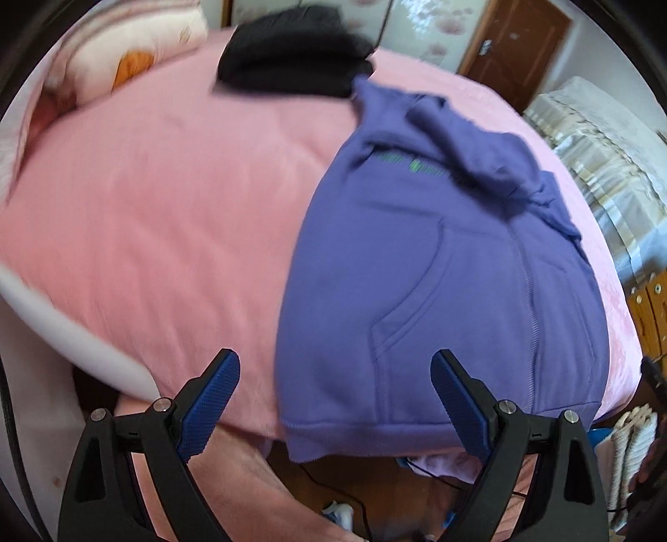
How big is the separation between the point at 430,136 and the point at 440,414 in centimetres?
35.1

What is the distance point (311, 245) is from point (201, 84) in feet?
1.67

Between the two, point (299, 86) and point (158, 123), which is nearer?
point (158, 123)

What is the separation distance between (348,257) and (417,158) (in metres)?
0.19

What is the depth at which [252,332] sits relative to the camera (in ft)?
0.55

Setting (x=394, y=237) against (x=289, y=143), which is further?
(x=289, y=143)

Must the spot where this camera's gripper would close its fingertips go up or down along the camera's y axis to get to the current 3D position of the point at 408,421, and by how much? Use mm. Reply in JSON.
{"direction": "down", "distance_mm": 56}

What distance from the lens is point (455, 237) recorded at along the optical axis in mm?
206

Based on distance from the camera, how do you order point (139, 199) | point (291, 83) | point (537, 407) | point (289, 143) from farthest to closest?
point (291, 83), point (289, 143), point (139, 199), point (537, 407)

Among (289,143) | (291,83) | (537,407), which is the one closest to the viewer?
(537,407)

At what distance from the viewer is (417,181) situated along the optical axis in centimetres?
24.5

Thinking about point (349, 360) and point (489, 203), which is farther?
point (489, 203)

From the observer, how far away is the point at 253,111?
0.30 meters

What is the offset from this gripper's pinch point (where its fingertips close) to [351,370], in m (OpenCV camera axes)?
(0.012, 0.021, 0.029)

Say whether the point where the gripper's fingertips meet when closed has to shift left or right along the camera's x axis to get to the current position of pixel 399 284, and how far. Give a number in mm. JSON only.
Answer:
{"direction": "right", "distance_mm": 50}

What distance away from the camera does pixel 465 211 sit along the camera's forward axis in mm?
233

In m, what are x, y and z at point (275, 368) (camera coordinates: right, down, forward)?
(-0.038, 0.056, 0.159)

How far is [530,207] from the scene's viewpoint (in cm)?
28.8

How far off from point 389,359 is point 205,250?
15.3cm

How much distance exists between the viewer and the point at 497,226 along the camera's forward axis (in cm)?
23.2

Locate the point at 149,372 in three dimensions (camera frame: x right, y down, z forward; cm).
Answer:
(-13.2, 6.5, 14.3)

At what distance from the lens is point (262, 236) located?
0.19m

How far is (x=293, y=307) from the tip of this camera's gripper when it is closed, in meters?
0.06

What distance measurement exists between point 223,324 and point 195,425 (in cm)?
10.5

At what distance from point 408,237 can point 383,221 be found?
0.082 ft

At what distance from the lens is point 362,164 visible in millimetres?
249

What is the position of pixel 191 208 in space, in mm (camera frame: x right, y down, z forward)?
(-116, -61, 184)
